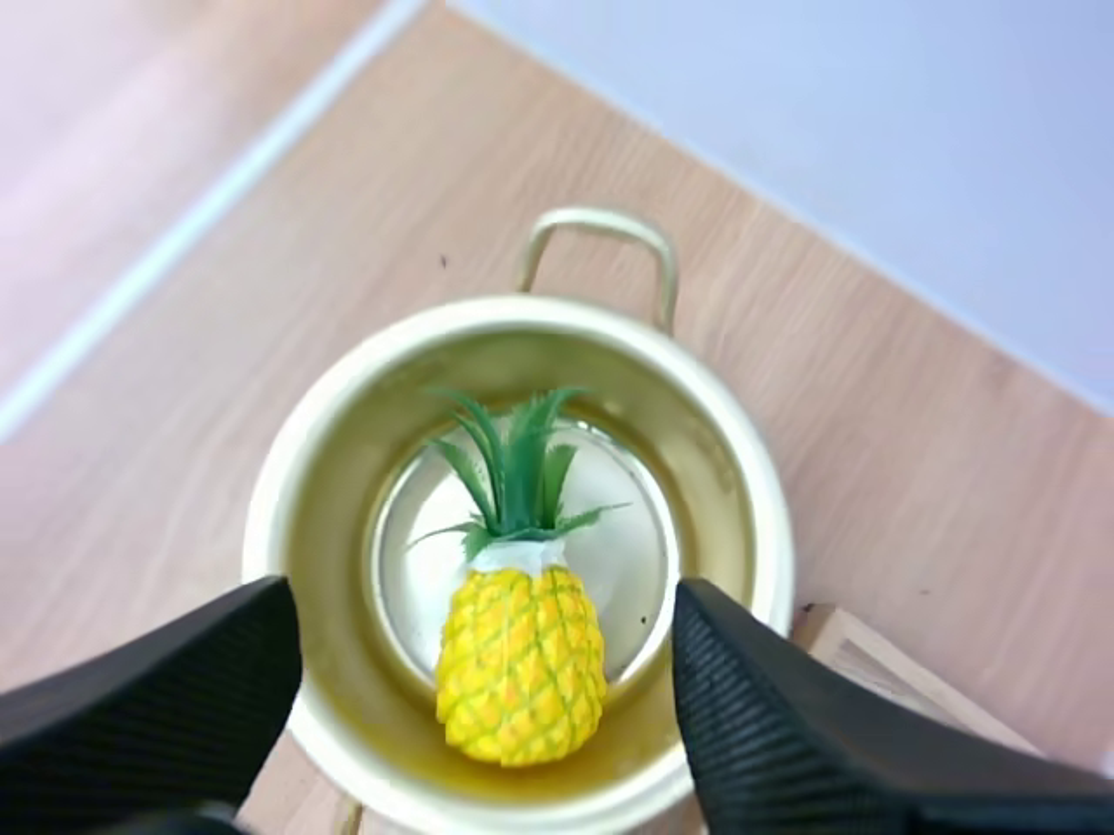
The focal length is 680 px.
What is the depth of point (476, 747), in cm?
20.1
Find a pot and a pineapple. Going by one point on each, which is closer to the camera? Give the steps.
Pot: at (350, 487), depth ~ 23.8 cm
Pineapple: at (519, 668), depth ~ 20.3 cm
Comparison: 20.3 < 23.8
Closer to the camera: pineapple
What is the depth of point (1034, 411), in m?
0.29
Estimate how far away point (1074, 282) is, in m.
0.31
